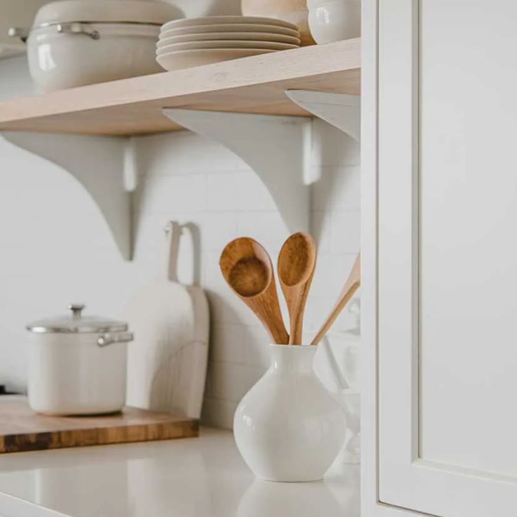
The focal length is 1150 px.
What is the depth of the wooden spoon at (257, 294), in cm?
183.7
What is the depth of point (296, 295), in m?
1.790
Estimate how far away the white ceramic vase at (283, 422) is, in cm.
175.0
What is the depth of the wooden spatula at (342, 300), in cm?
181.4
